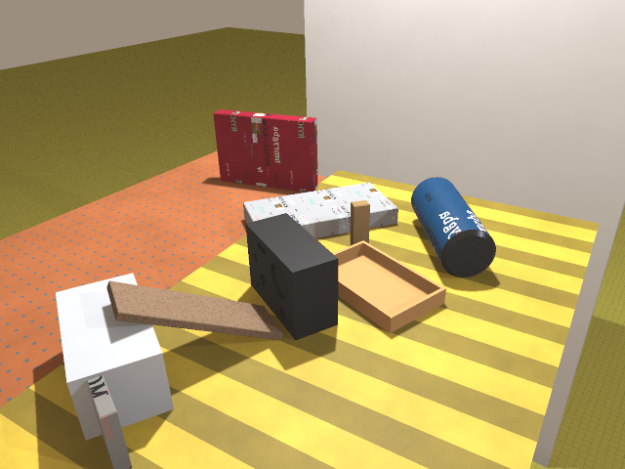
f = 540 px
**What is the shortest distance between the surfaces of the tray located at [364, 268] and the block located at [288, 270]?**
1.6 cm

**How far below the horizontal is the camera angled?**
29°

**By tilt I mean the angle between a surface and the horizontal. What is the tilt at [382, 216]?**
89°

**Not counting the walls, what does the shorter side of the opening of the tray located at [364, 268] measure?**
6.2 cm

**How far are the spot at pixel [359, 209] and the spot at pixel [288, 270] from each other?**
16.2 cm

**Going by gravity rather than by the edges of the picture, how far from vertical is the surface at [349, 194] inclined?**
90°

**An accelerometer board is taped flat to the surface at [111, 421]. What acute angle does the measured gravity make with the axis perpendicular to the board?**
90°

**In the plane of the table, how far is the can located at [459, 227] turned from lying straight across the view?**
86°

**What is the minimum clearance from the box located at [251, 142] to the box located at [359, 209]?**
13.8 cm

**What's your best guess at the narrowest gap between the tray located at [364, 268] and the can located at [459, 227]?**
2.7 cm

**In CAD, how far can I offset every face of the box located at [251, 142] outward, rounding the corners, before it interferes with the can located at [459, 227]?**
13.8 cm

